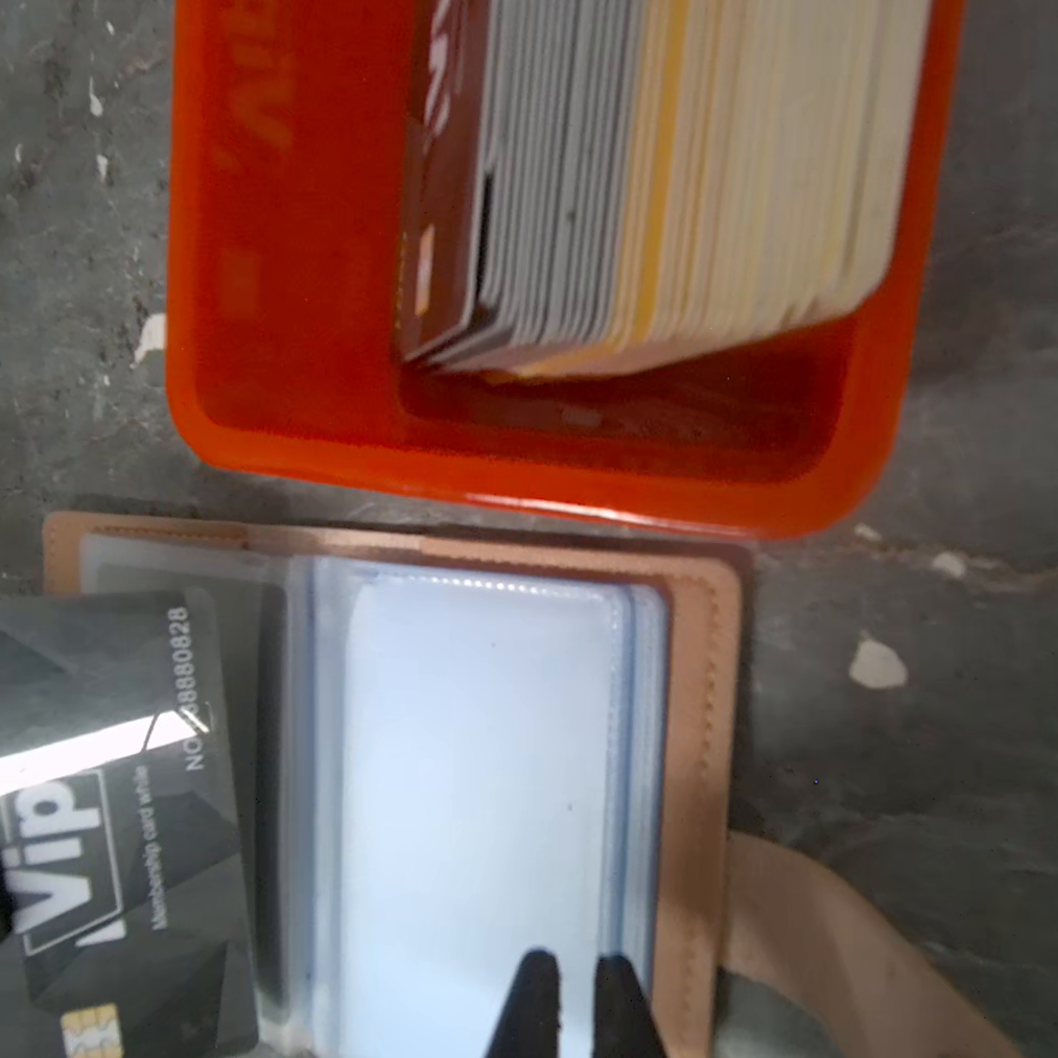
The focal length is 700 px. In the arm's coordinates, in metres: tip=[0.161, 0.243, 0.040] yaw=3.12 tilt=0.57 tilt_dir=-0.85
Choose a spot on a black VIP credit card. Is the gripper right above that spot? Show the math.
Black VIP credit card: pixel (24, 721)
Where the gripper would land: (624, 906)
Error right in the image ≈ -0.098 m
Error up in the image ≈ 0.028 m
Image right, in the arm's axes = (cos(yaw), sin(yaw)) = (cos(3.12), sin(3.12)) = (-1.000, 0.022)
Image up, in the arm's axes = (-sin(yaw), cos(yaw)) = (-0.022, -1.000)
Move = error right · image right + error up · image up = -0.098 · (-1.000, 0.022) + 0.028 · (-0.022, -1.000) = (0.097, -0.030) m
New position = tip + move = (0.161, 0.243) + (0.097, -0.030) = (0.258, 0.213) m
Length of the move = √(0.097² + (-0.030)²) = 0.102 m
Lined up (within 0.02 m)? 0.102 ≥ 0.02, so no
